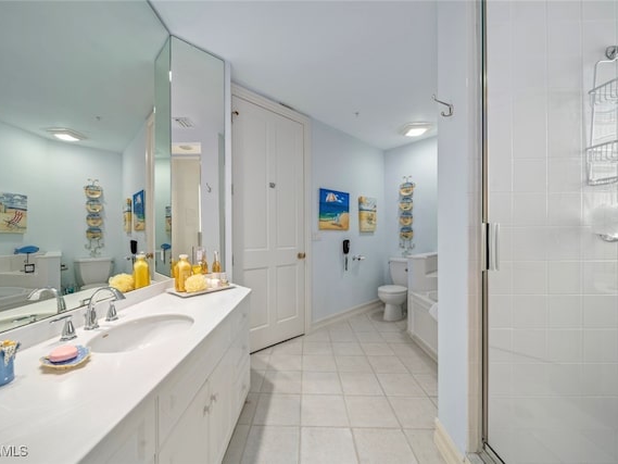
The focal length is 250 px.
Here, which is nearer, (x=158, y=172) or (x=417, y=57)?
(x=158, y=172)

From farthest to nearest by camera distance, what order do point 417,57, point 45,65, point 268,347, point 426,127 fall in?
point 426,127
point 268,347
point 417,57
point 45,65

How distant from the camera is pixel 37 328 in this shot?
2.78 ft

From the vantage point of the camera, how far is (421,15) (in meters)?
1.63

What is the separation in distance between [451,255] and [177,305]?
1463mm

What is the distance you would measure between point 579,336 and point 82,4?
9.18 feet

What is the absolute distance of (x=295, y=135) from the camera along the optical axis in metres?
2.80

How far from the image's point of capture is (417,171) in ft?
12.3

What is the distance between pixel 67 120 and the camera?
99 cm

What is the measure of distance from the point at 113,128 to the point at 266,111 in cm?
160

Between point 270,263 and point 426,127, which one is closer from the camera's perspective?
point 270,263

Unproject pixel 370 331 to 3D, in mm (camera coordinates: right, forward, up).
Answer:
(731, 3011, -1200)

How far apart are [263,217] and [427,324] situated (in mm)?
1956

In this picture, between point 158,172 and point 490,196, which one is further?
point 158,172

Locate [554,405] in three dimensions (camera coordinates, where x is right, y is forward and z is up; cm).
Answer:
(121, 128, -86)

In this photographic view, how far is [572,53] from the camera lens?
1.24 m

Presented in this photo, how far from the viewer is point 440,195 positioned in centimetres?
144

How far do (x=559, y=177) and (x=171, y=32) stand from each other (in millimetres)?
2514

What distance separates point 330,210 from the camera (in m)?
3.24

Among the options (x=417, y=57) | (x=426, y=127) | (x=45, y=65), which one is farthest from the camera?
(x=426, y=127)

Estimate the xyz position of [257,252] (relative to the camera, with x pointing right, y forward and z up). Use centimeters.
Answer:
(-52, 246, -21)

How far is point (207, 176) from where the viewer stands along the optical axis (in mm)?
1930

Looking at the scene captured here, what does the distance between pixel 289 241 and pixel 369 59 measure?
181 centimetres
